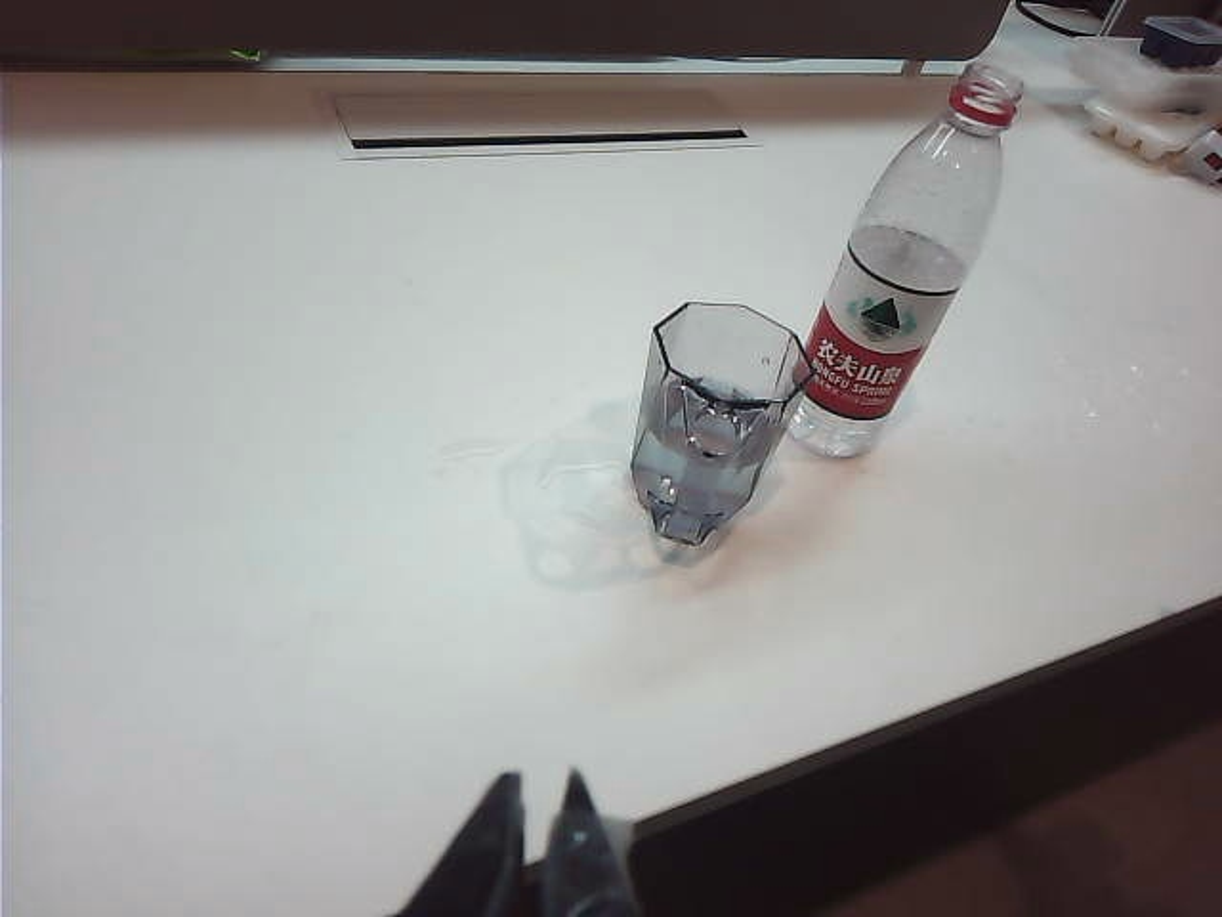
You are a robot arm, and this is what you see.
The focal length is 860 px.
### Exceeds 29 mm in width: the bottle? Yes or no?
Yes

### Tell me the distance from the viewpoint to the label. [millimetres] Just the number.
475

### Actual length of the bottle, please. [millimetres] Just the number.
225

### the depth at the bottle? [millimetres] Just the number.
440

